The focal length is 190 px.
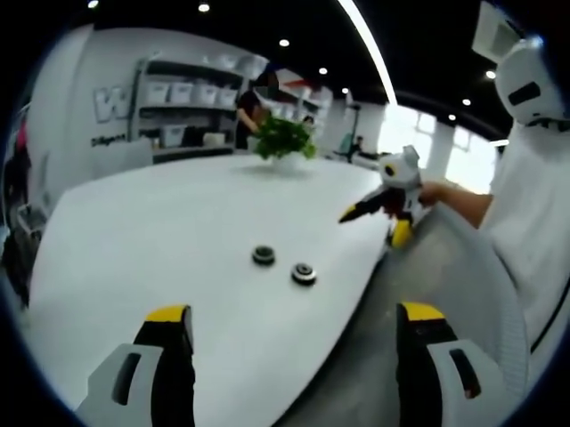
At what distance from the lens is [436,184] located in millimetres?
310

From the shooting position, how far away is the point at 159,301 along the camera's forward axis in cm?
21.1

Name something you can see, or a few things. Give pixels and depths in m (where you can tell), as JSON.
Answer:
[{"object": "wall", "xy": [108, 89]}, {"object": "dark ceiling", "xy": [268, 21]}, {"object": "leafy potted plant", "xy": [283, 141], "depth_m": 0.871}]

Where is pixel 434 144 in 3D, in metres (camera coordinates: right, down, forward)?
(3.775, -1.964, 3.653)

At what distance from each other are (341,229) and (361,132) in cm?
518.5

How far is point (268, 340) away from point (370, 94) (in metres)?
5.88

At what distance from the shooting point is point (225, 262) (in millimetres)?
320

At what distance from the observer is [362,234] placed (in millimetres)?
498

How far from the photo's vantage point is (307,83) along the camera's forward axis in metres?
3.58

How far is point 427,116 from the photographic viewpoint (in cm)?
352.6

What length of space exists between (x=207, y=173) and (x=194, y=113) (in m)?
2.17

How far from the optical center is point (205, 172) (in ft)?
2.75

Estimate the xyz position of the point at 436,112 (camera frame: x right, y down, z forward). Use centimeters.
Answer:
(390.1, -284.8, 332.2)

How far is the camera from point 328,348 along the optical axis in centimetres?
20.1

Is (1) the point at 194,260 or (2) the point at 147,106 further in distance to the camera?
(2) the point at 147,106

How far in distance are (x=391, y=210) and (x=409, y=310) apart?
0.31 metres

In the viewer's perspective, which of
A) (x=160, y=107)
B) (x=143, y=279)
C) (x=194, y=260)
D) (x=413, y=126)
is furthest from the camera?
(x=413, y=126)

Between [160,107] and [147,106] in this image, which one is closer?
[147,106]
